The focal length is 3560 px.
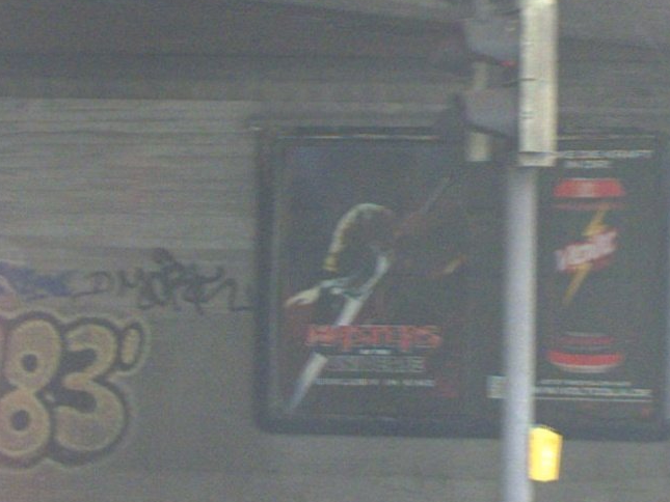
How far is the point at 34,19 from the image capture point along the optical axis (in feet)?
98.4

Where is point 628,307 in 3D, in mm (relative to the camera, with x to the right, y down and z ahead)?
(2610, 501, 31750)

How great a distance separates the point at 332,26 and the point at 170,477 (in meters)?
5.17

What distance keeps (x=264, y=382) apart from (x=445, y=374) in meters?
1.70

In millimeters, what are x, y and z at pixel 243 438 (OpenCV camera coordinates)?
(-833, 1704, 32521)

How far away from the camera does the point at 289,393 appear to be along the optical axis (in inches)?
1275

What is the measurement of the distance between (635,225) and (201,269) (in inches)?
158

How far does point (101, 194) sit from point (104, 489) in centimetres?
271

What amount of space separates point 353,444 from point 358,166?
2506 mm

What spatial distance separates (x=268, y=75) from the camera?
107 feet

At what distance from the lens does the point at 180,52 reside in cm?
3261

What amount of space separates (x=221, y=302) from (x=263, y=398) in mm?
972

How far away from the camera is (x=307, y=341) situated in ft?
106

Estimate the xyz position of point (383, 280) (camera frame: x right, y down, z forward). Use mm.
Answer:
(440, 264, 32260)

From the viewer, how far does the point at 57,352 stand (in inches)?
1295

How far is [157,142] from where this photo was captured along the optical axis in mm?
32817

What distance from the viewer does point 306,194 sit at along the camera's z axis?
32391mm

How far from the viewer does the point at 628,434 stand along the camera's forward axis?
31708 millimetres
